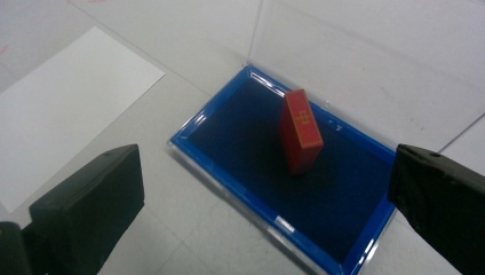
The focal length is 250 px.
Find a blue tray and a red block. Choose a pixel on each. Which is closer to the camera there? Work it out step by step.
Blue tray: pixel (325, 209), depth ~ 14.1 cm
Red block: pixel (300, 136), depth ~ 11.5 cm
Comparison: 11.5 < 14.1
Answer: red block
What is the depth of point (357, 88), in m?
0.193
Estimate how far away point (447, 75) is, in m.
0.193
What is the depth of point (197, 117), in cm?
17.1
